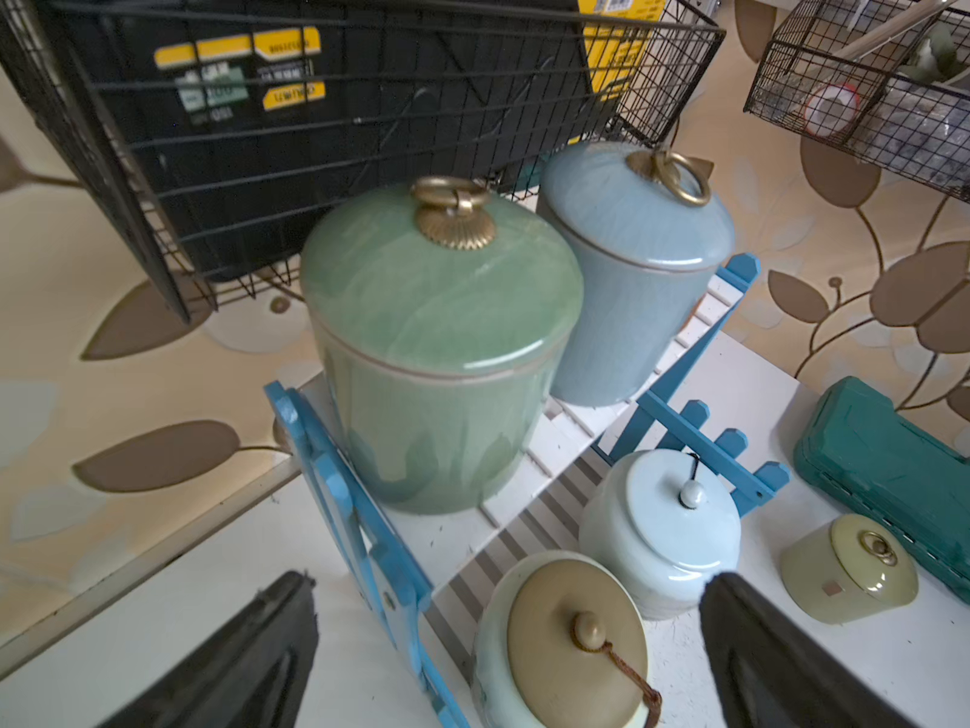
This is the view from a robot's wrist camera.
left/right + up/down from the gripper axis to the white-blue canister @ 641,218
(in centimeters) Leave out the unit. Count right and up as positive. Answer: [+4.5, +6.6]
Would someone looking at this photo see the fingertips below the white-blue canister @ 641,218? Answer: yes
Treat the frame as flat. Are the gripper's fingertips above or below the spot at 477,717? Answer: above
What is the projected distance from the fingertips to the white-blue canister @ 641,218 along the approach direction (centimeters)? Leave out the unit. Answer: 8.5
